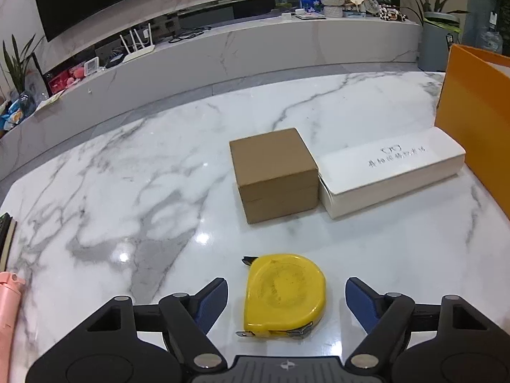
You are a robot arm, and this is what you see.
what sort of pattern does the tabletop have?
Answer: grey marble veining
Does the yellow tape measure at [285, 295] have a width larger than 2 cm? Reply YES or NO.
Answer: YES
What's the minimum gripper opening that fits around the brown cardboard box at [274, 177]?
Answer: 5.5 cm
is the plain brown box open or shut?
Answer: shut
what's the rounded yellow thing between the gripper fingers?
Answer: a tape measure
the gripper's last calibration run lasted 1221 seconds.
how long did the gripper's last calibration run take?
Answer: 1221 seconds
